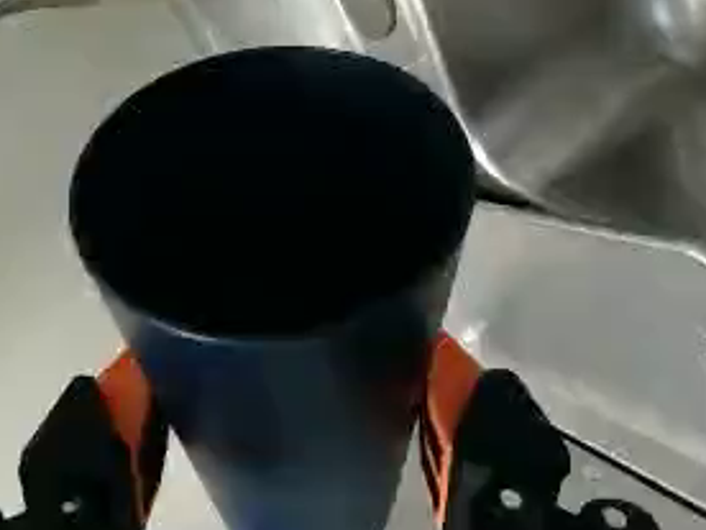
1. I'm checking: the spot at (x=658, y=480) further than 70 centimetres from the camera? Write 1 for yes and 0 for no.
0
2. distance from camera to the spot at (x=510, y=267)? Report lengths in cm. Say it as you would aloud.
fifty centimetres
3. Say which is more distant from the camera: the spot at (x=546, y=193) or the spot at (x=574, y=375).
the spot at (x=574, y=375)
